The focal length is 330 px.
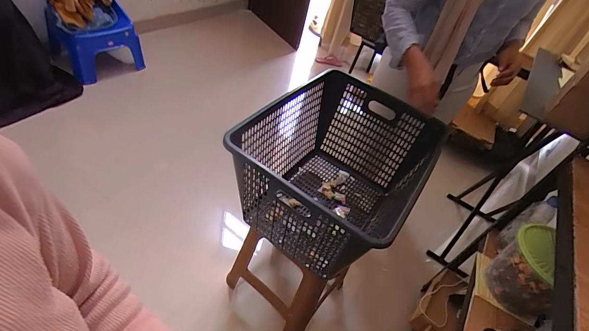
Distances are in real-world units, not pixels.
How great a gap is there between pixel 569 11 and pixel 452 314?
6.755 ft

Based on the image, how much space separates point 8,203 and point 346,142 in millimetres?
1081

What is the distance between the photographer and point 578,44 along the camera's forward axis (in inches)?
83.00

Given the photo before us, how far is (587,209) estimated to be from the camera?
2.416 feet

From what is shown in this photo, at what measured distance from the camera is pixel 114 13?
202.6 cm

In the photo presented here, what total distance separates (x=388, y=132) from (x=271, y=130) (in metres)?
0.430

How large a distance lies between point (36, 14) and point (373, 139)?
1.998 m

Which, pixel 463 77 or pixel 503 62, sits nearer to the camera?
pixel 503 62

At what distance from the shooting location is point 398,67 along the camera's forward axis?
102.6cm

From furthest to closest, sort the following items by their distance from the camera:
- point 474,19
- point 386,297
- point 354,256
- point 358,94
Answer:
point 386,297, point 358,94, point 474,19, point 354,256

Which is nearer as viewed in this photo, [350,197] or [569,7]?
[350,197]

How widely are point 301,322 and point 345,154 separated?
647mm

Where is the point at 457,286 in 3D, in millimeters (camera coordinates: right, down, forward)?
(647, 479, 1299)

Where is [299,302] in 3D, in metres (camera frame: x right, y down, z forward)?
(0.016, 0.481, 1.152)

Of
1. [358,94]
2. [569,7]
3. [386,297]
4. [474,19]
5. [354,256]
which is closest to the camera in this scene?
[354,256]

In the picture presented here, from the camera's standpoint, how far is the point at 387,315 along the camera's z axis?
1.660 m

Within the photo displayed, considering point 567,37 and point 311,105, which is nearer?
point 311,105

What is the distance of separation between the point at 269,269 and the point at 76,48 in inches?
67.19

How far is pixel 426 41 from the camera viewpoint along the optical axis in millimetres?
1048

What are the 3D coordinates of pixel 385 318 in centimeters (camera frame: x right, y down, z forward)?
(46.2, 77.8, 167.1)

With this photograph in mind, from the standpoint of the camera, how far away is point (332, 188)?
1.152m

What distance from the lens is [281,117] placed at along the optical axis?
95.4cm

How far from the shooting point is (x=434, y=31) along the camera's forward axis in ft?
3.503
